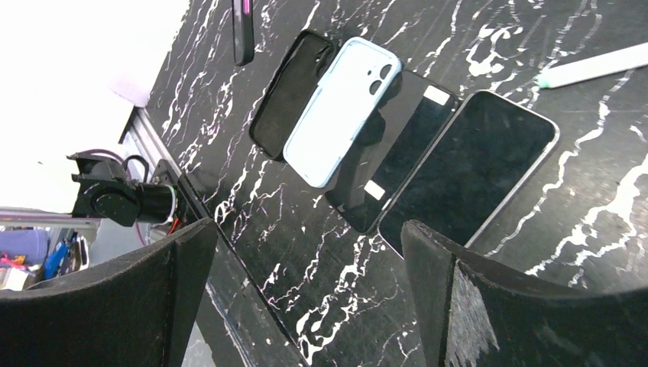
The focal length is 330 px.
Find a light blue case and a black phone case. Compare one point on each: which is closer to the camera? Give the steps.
Light blue case: pixel (343, 102), depth: about 34.3 cm
Black phone case: pixel (309, 57), depth: about 38.8 cm
Comparison: 34.3 < 38.8
Closer to the camera: light blue case
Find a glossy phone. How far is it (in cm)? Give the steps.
Location: (489, 149)
Edges: (429, 150), (501, 208)
Size in the image = sqrt((501 - 429)^2 + (208 - 150)^2) = 92 px
True size: about 7.1 cm
Distance = focal length * true size / size in the image = 330 * 7.1 / 92 = 25.5 cm
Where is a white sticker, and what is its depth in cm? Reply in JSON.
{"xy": [435, 95], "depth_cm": 28.1}
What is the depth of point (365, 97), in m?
0.327
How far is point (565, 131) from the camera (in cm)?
22.4
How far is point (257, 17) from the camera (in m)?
0.470
